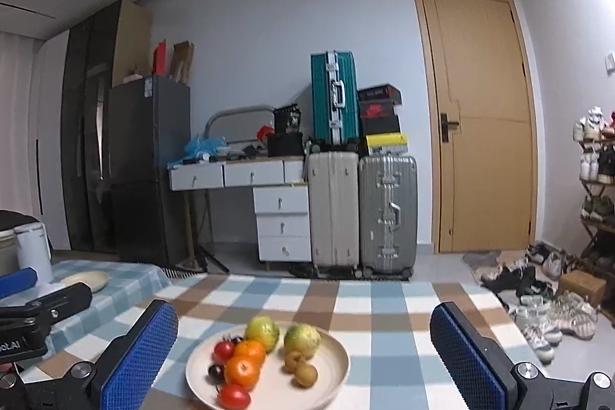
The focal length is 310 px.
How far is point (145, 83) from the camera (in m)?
1.898
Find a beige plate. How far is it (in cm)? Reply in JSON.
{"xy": [277, 401], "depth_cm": 30.2}
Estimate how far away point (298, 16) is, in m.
2.141
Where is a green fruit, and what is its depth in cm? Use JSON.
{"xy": [260, 329], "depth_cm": 39.3}
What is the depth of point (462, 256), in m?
2.151
